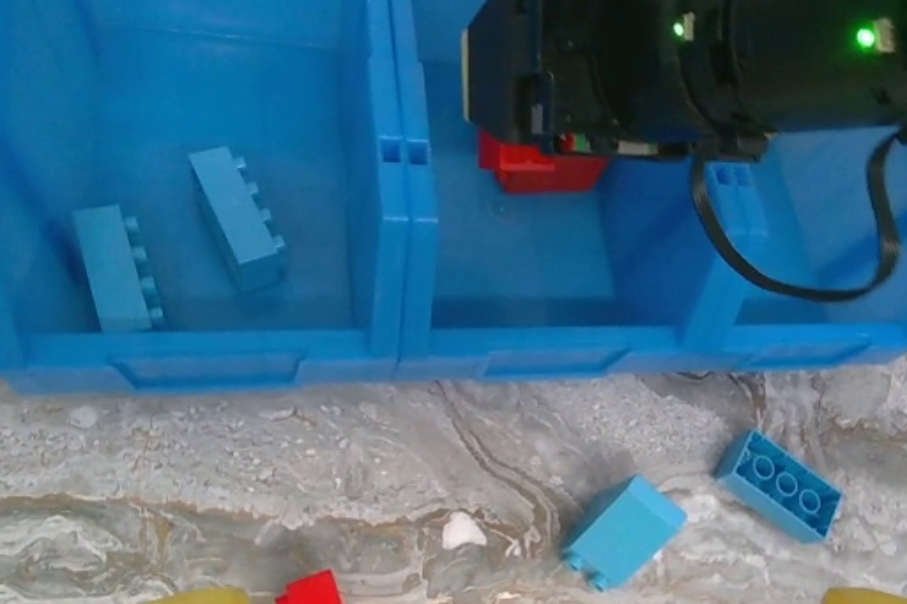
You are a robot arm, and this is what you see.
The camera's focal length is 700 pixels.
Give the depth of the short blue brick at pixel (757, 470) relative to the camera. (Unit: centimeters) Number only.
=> 38.5
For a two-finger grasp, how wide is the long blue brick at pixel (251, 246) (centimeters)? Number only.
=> 2.4
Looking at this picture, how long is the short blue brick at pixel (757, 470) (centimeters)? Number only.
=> 6.7
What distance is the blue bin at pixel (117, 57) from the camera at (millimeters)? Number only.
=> 365
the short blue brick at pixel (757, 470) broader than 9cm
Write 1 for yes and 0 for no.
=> 0
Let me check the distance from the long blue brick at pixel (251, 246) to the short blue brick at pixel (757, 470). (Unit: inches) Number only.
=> 11.3
